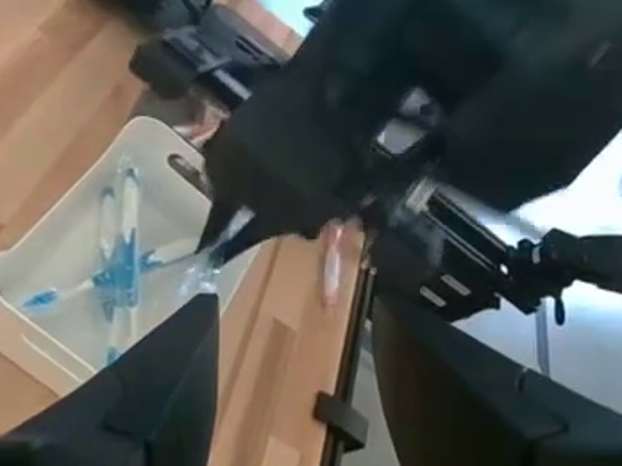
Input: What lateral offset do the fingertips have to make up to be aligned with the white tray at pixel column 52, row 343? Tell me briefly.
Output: Best guess: 5.0 in to the left.
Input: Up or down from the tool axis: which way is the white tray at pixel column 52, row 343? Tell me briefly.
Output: You'd move down.
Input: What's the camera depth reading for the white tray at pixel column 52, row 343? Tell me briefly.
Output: 13.4 in, roughly.
